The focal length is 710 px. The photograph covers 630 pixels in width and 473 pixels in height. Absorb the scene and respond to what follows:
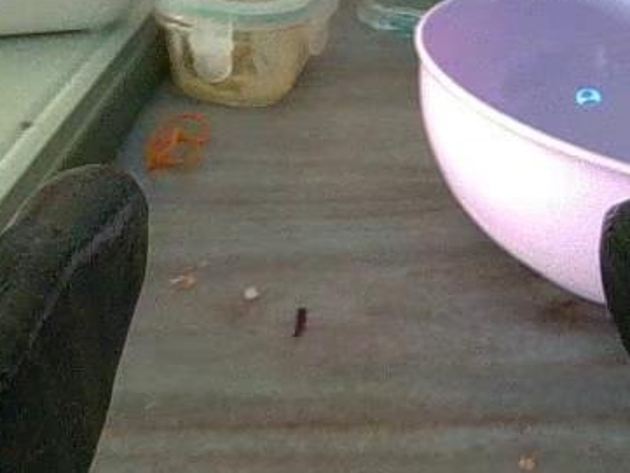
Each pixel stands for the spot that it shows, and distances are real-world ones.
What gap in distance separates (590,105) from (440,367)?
0.119 metres

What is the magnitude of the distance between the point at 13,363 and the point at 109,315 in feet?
0.073

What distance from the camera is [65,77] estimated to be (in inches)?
10.18

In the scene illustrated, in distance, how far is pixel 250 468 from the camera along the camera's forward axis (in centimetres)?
15.8

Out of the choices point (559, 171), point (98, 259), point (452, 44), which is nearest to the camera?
point (98, 259)

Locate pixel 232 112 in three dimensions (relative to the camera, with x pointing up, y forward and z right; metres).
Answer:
(0.051, 0.288, -0.034)

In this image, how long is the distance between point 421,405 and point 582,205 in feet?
0.200

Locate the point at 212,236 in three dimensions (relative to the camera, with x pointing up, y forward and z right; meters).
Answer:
(0.000, 0.222, -0.032)

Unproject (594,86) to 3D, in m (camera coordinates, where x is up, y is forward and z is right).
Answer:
(0.054, 0.246, 0.100)

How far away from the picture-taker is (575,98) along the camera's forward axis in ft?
0.805

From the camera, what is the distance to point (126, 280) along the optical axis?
90 mm

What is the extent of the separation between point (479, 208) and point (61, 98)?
0.492ft

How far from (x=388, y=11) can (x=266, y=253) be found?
20.4 cm

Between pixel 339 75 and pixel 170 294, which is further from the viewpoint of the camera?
pixel 339 75

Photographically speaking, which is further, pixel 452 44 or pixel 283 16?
pixel 283 16

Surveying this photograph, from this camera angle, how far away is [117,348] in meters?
0.090

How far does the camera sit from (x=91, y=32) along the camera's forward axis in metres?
0.294

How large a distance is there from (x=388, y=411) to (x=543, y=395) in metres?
0.040

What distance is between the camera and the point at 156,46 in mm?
295

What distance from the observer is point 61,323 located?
7.0cm

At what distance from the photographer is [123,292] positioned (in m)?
0.089

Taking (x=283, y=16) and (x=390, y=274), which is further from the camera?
(x=283, y=16)

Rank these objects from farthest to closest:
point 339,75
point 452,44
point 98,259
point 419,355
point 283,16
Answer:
point 339,75, point 283,16, point 452,44, point 419,355, point 98,259
